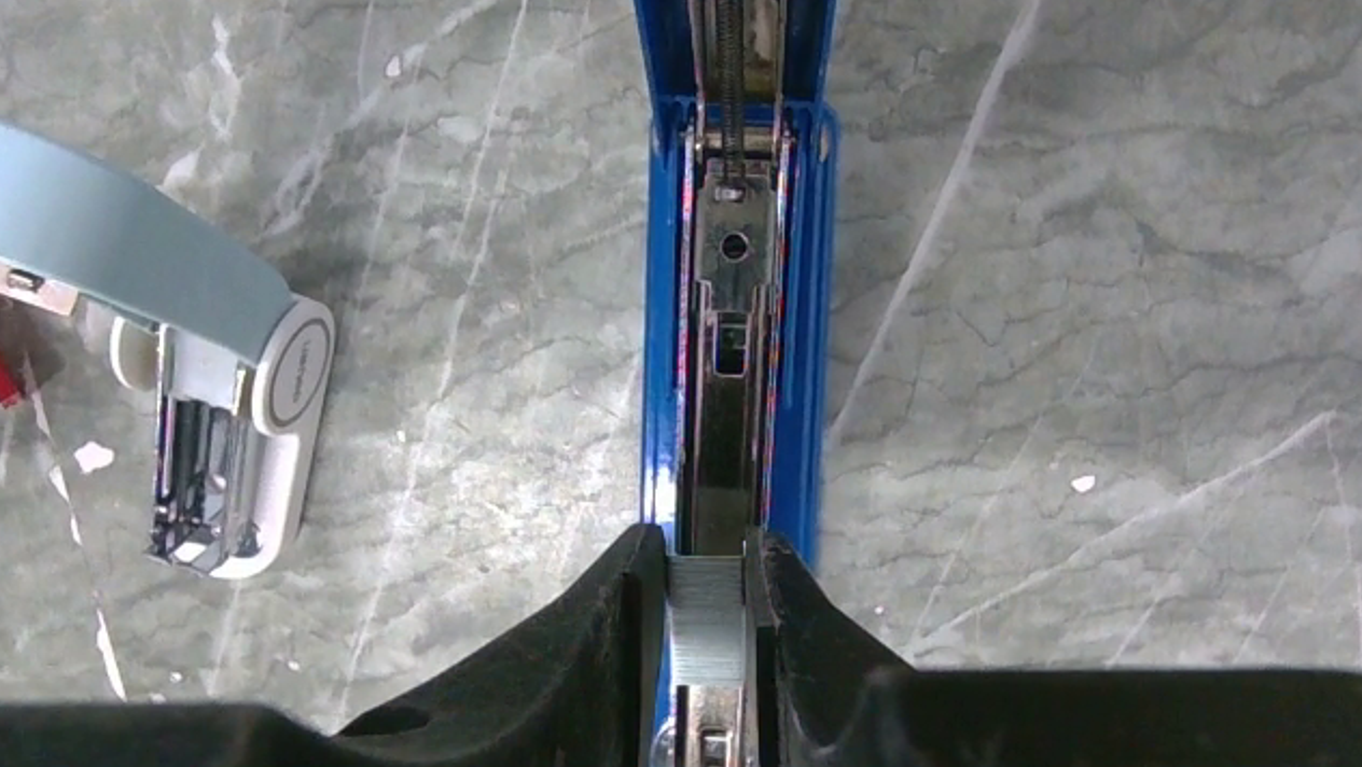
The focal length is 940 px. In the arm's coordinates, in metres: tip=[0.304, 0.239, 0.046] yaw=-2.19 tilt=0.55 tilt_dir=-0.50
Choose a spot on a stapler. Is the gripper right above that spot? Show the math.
Stapler: pixel (74, 233)
Where the gripper would land: (711, 527)
Error right in the image ≈ -0.069 m
Error up in the image ≈ 0.053 m
Image right, in the arm's axes = (cos(yaw), sin(yaw)) = (cos(-2.19), sin(-2.19)) = (-0.580, -0.814)
Image up, in the arm's axes = (-sin(yaw), cos(yaw)) = (0.814, -0.580)
Move = error right · image right + error up · image up = -0.069 · (-0.580, -0.814) + 0.053 · (0.814, -0.580) = (0.083, 0.025) m
Goal = tip + move = (0.304, 0.239) + (0.083, 0.025) = (0.387, 0.264) m
Distance to move = √(0.083² + 0.025²) = 0.087 m
Lined up (within 0.02 m)? 0.087 ≥ 0.02, so no
